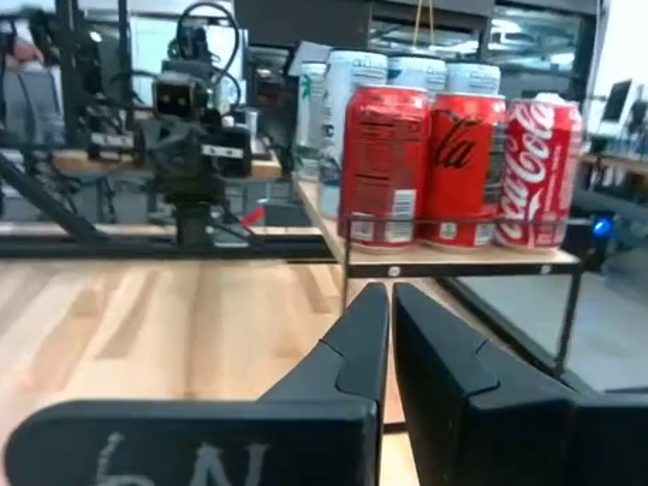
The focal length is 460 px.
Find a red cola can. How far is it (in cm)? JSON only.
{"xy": [544, 145], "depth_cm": 36.9}
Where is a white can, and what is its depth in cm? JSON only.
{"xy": [474, 77], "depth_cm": 42.8}
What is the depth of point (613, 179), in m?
3.49
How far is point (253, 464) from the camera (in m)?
0.04
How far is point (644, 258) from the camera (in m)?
3.37
